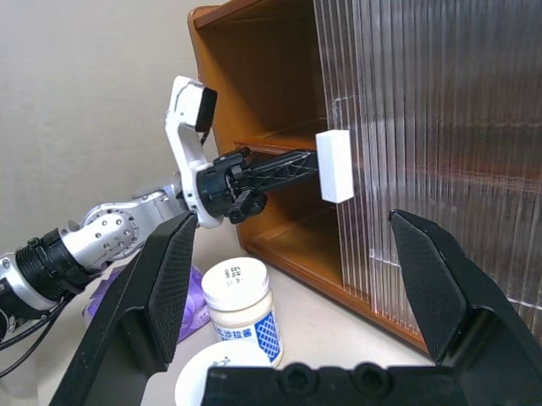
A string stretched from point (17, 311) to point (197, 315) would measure 155 millimeters.
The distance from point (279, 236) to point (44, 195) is 736 millimeters.
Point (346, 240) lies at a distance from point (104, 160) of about 834 millimeters.
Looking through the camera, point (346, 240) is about 306 millimeters away.
